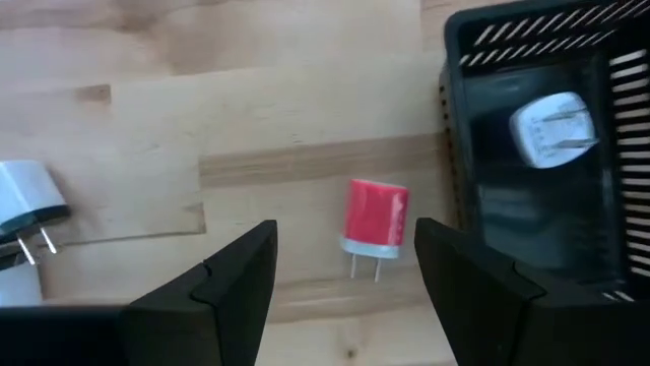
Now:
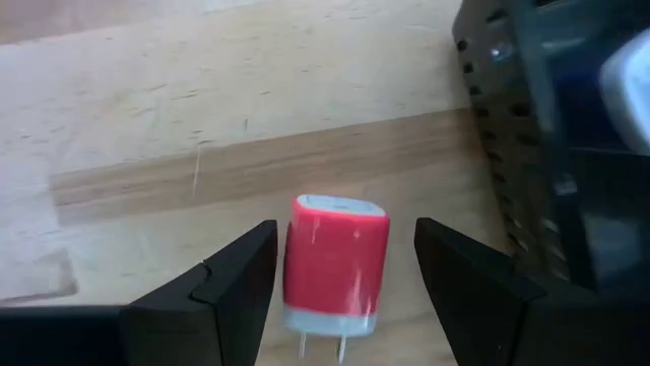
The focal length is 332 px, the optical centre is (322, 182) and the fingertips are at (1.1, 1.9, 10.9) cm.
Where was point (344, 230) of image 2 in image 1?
[384, 193]
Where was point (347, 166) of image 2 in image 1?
[379, 162]
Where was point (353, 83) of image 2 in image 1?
[383, 111]
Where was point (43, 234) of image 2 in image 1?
[189, 193]
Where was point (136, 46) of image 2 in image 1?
[259, 81]
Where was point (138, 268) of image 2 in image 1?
[246, 220]
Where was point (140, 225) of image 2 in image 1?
[252, 191]
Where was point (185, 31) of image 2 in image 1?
[289, 74]
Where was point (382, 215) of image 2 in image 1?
[404, 188]
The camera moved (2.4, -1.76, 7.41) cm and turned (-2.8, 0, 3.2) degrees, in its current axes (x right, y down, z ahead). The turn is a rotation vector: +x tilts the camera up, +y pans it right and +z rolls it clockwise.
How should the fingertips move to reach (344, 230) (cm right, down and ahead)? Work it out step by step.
Match in image 1: (384, 193)
Lens distortion: small
Corrected for the turn = (384, 193) rotated by (2.8, 0, -3.2) degrees = (384, 173)
Shift in y = 173 - 230 = -57 px
Pixels from centre = 173 - 182 = -9 px
Depth = (focal length * move down - pixels from centre * move ahead) / shift = (332 * (-1.76) - (-9) * 7.41) / (-57) = (-584.32 - (-66.69)) / (-57) = -517.63 / (-57) = 9.1 cm
Right of the camera = (x - centre x) * depth / focal length = (344 - 322) * 9.1 / 332 = 0.6 cm
Down from the camera = (y - centre y) * depth / focal length = (230 - 182) * 9.1 / 332 = 1.3 cm
From the fingertips = (right, down, depth) - fingertips = (0.6, 1.3, 9.1) - (1.1, 1.9, 10.9) = (-0.5, -0.6, -1.8) cm
If I closed now, would that point be between the fingertips? maybe
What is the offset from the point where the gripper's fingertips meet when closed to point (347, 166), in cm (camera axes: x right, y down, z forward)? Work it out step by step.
Match in image 1: (379, 162)
Lens distortion: small
Corrected for the turn = (379, 162) rotated by (2.8, 0, -3.2) degrees = (378, 142)
Shift in x = 378 - 347 = 31 px
Pixels from centre = 378 - 322 = 56 px
Depth = (focal length * move right - pixels from centre * move ahead) / shift = (332 * 2.4 - 56 * 7.41) / 31 = (796.8 - 414.96) / 31 = 381.84 / 31 = 12.3 cm
Right of the camera = (x - centre x) * depth / focal length = (347 - 322) * 12.3 / 332 = 0.9 cm
Down from the camera = (y - centre y) * depth / focal length = (166 - 182) * 12.3 / 332 = -0.6 cm
From the fingertips = (right, down, depth) - fingertips = (0.9, -0.6, 12.3) - (1.1, 1.9, 10.9) = (-0.2, -2.5, 1.4) cm
If I closed now, would that point be between the fingertips? no
